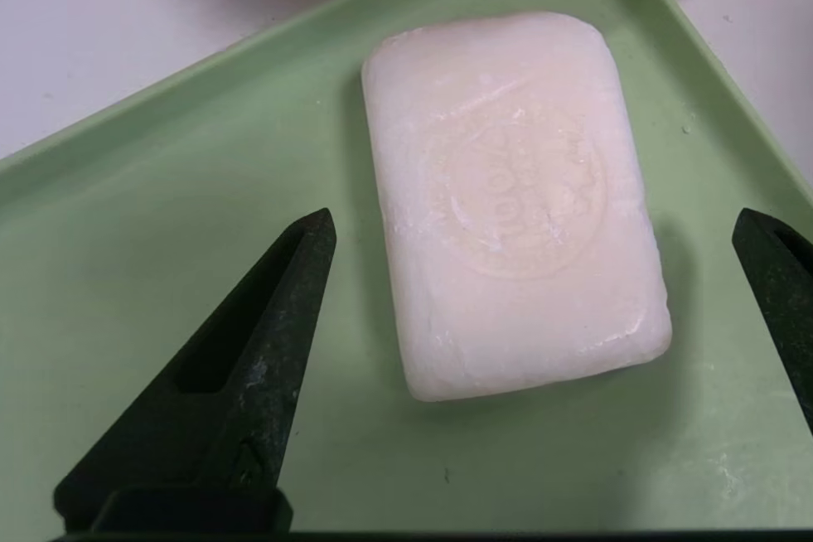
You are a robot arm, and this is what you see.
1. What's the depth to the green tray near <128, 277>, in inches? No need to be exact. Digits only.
5
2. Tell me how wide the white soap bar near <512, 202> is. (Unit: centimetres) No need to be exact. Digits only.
6
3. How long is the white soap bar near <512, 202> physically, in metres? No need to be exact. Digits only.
0.08
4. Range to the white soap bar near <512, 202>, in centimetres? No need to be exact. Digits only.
12
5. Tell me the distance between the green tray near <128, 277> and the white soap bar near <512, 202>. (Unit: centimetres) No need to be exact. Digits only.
10
